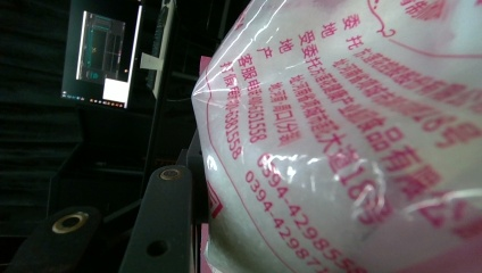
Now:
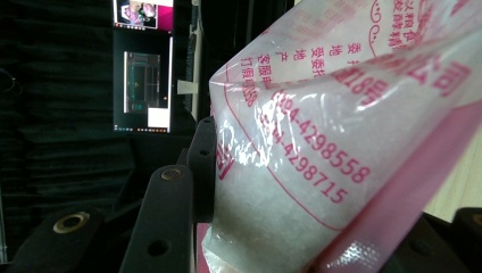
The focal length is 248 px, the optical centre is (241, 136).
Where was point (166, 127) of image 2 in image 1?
[123, 103]
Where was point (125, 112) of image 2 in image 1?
[77, 78]
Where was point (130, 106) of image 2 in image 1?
[84, 73]
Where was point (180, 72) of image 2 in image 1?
[146, 45]
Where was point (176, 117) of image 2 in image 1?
[136, 93]
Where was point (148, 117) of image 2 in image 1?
[104, 89]
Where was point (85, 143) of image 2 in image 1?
[25, 107]
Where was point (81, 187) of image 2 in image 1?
[13, 155]
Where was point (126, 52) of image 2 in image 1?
[86, 12]
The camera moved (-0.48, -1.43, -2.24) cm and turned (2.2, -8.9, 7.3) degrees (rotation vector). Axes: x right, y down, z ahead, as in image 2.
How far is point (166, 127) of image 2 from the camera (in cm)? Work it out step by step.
In image 1: (123, 103)
Lens distortion: small
With the camera's turn undone = (123, 103) rotated by (-2.2, 8.9, -7.3) degrees = (165, 126)
Parallax in x = 165 - 166 = -1 px, too small to triangulate
Depth ~ 214.3 cm
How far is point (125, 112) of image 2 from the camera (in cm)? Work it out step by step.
In image 1: (77, 78)
Lens distortion: small
With the camera's turn undone = (77, 78) rotated by (-2.2, 8.9, -7.3) degrees = (124, 109)
Parallax in y = 109 - 112 = -3 px, too small to triangulate
Depth ~ 206.3 cm
